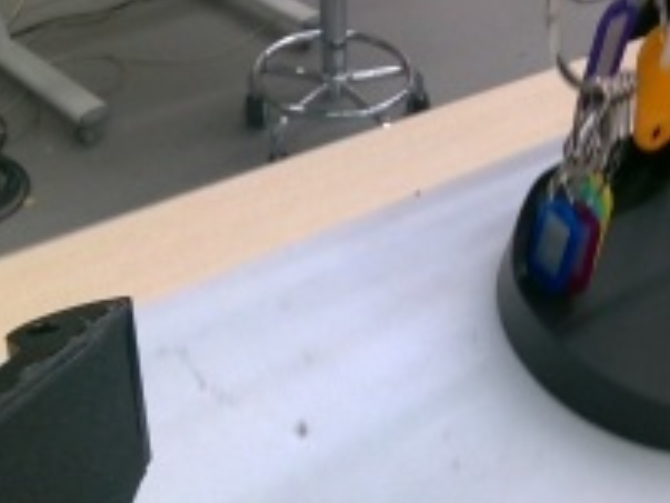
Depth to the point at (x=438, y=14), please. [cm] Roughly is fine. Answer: 195 centimetres.
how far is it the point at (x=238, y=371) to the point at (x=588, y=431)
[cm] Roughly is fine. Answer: 14 centimetres.
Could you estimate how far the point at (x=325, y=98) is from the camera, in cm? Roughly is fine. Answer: 153 centimetres.
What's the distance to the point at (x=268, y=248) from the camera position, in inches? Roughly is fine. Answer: 14 inches.
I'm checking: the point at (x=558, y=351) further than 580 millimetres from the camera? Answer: No.
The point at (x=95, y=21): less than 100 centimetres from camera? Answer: No.
